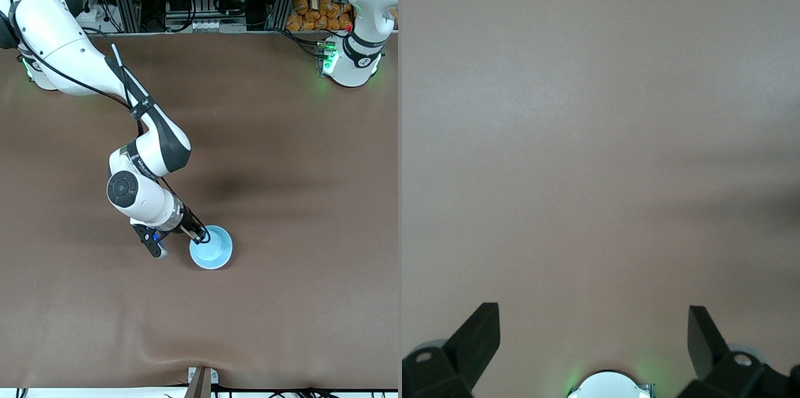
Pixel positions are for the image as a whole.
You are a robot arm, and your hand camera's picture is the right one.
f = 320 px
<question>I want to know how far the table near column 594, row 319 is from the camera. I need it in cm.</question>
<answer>Roughly 67.3 cm</answer>
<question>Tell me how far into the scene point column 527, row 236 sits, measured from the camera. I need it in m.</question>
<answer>Roughly 0.641 m</answer>
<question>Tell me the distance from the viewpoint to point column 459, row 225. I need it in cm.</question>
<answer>Roughly 64.3 cm</answer>
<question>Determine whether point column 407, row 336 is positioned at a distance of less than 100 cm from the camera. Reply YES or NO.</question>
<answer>YES</answer>
